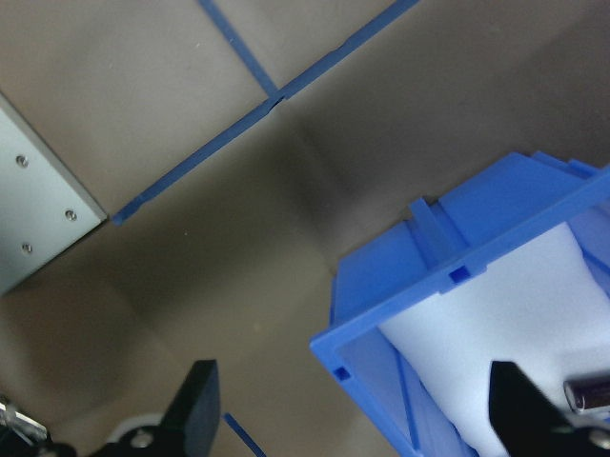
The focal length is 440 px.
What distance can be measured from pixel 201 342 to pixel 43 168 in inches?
8.48

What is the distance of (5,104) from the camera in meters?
0.369

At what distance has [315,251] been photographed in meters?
0.399

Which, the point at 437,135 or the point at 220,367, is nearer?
the point at 437,135

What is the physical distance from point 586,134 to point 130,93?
369mm

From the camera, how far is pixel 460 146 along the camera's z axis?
1.174 ft

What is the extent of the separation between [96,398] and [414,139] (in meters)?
0.424

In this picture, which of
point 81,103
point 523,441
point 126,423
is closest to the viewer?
point 523,441

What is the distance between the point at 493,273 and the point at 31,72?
0.419 metres

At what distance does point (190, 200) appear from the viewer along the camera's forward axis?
1.287 ft

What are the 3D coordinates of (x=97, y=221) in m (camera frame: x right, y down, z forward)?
(-0.191, -0.007, 0.398)

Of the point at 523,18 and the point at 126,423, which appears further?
the point at 126,423

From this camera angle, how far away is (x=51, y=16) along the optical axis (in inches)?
13.71

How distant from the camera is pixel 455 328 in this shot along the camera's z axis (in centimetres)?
39.3

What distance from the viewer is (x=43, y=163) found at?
0.380m

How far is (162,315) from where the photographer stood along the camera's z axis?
435 mm

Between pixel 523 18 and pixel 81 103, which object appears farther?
pixel 81 103

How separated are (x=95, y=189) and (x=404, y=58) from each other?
0.287 m

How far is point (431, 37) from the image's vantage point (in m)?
0.332

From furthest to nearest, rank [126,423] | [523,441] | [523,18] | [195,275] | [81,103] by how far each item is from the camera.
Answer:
[126,423] → [195,275] → [81,103] → [523,18] → [523,441]

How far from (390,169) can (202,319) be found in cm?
23.0

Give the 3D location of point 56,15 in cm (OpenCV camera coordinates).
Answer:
(-20.0, -16.9, 34.8)

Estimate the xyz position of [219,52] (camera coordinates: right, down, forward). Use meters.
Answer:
(-0.070, -0.139, 0.348)
